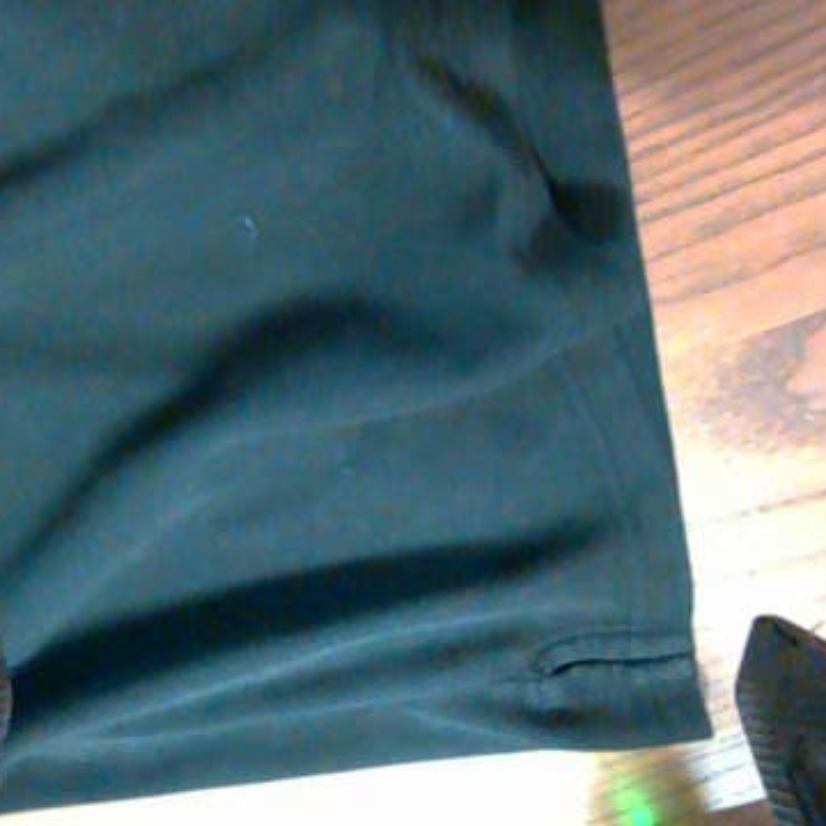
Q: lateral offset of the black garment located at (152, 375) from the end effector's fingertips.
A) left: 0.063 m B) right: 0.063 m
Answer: A) left: 0.063 m
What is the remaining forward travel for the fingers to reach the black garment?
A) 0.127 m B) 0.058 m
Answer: A) 0.127 m
